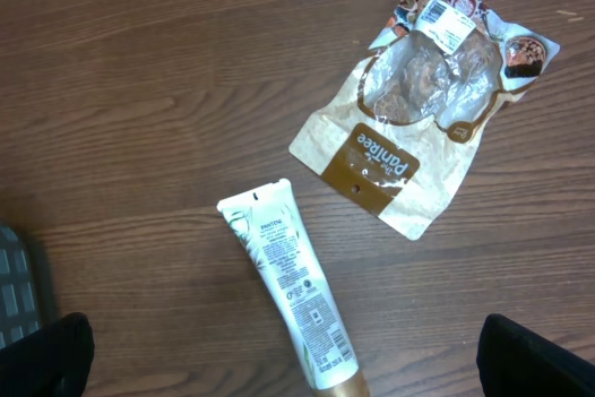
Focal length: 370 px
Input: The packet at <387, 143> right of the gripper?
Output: yes
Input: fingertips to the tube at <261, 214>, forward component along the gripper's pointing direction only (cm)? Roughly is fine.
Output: That'd be 24 cm.
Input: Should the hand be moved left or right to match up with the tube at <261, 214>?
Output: For the tube at <261, 214>, it's left.
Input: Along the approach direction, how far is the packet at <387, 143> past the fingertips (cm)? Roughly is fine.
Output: The packet at <387, 143> is 27 cm ahead.
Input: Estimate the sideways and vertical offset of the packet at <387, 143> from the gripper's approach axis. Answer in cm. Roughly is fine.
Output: It's 10 cm to the right and 3 cm down.
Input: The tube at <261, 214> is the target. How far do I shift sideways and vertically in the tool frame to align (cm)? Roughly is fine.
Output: To center the tube at <261, 214> on the tool axis, the gripper moves 2 cm to the left and 9 cm down.
